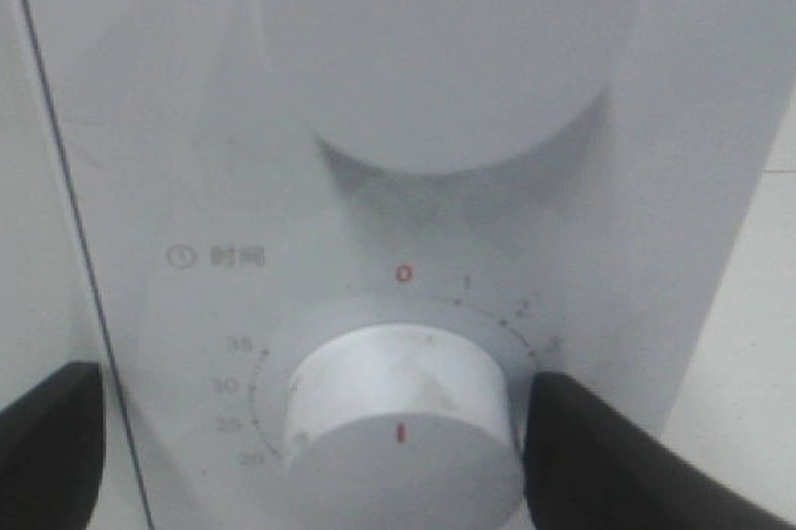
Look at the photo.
**Question:** Gripper needs to go left or right to reach the small round white timer dial at (403, 468)?
[A] right
[B] left
**Answer:** A

